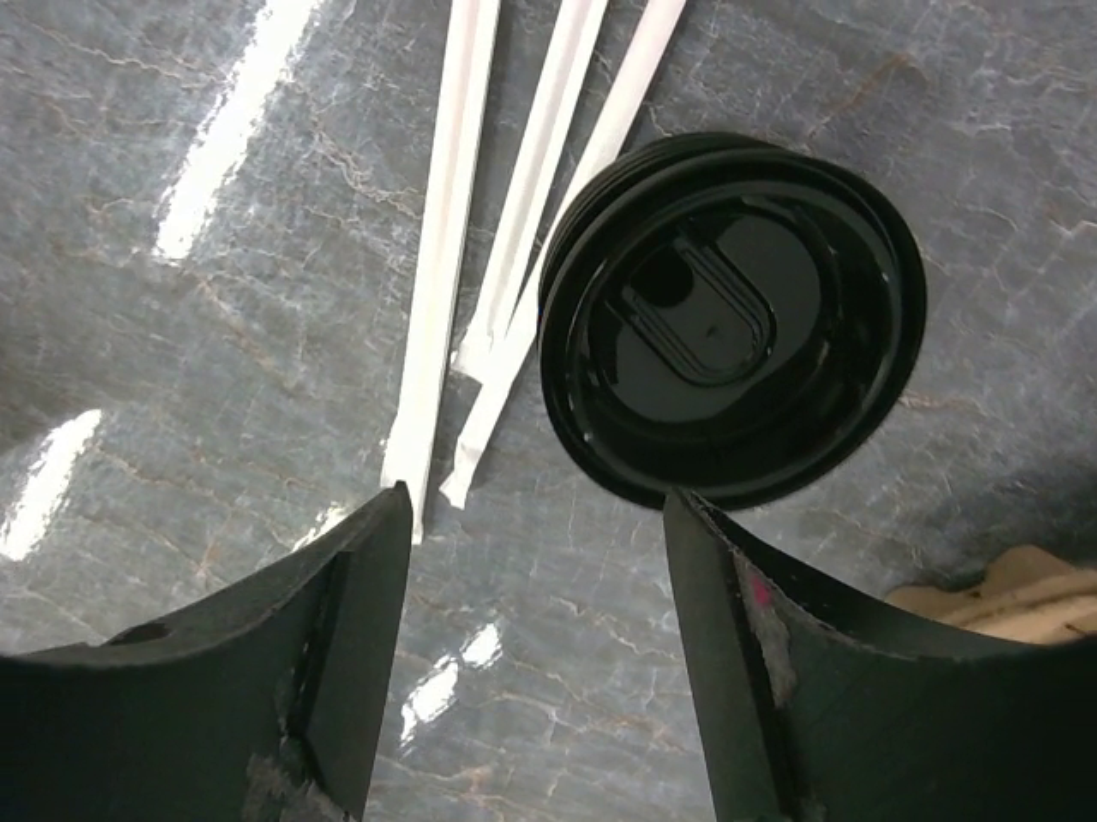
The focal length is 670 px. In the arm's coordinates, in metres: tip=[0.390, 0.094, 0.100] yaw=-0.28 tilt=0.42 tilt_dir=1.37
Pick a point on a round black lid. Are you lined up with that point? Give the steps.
Round black lid: pixel (734, 317)
Spot straight below the gripper: (546, 362)
Gap right in the picture ≈ 0.049 m
Gap up in the picture ≈ 0.031 m
Picture right, in the arm's axes = (cos(yaw), sin(yaw)) = (cos(-0.28), sin(-0.28)) = (0.961, -0.276)
Picture up, in the arm's axes = (-sin(yaw), cos(yaw)) = (0.276, 0.961)
Move = gap right × picture right + gap up × picture up = 0.049 × (0.961, -0.276) + 0.031 × (0.276, 0.961) = (0.056, 0.016) m
Target = tip + move = (0.390, 0.094) + (0.056, 0.016) = (0.446, 0.110) m
Distance to move = √(0.056² + 0.016²) = 0.058 m
Lined up (within 0.02 m)? 0.058 ≥ 0.02, so no
